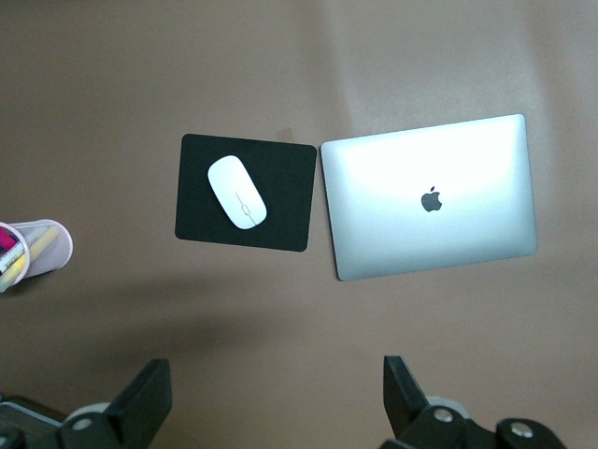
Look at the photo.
[request] How far does the table at (x=278, y=398) lie from the point of view of this shot? Report lengths in cm.
[reply] 57.9 centimeters
[request] What is the depth value of point (x=192, y=14)? Report lengths in cm.
[reply] 53.7 centimeters
[request] Quick one: depth of point (x=148, y=337)? Report lengths in cm.
[reply] 57.8 centimeters
